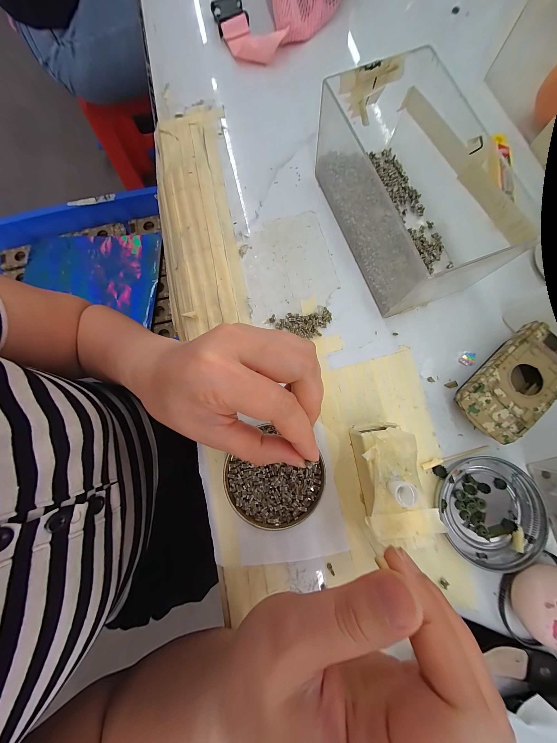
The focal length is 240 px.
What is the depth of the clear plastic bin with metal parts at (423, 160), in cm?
20.2
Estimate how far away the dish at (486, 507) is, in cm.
18.4
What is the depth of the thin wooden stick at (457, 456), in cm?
19.4
